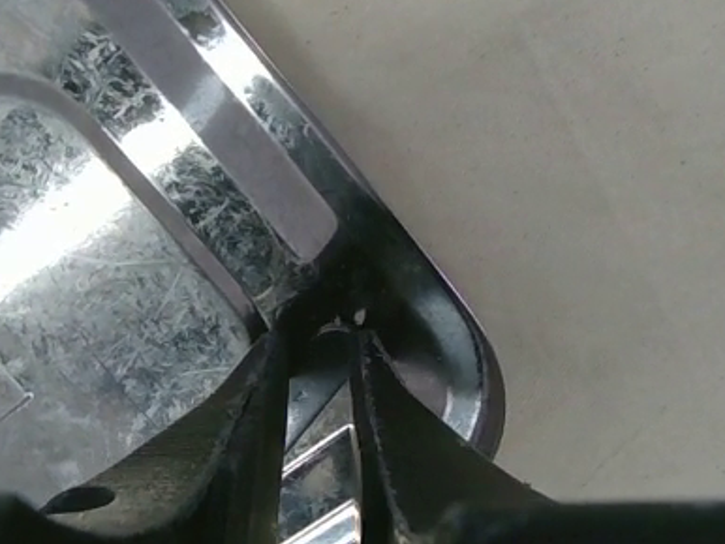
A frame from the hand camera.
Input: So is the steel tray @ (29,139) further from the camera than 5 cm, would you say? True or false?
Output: True.
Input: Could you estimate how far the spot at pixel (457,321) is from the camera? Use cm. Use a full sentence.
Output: The distance from the camera to the spot at pixel (457,321) is 13.1 cm.
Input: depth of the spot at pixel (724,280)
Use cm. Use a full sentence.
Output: Measured from the camera, the spot at pixel (724,280) is 12.6 cm away.
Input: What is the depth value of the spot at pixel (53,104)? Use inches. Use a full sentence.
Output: In camera coordinates, the spot at pixel (53,104) has a depth of 4.7 in.
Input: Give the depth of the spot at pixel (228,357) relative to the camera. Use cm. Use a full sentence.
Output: Looking through the camera, the spot at pixel (228,357) is about 13.6 cm away.
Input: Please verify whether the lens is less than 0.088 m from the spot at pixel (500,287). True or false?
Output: False.
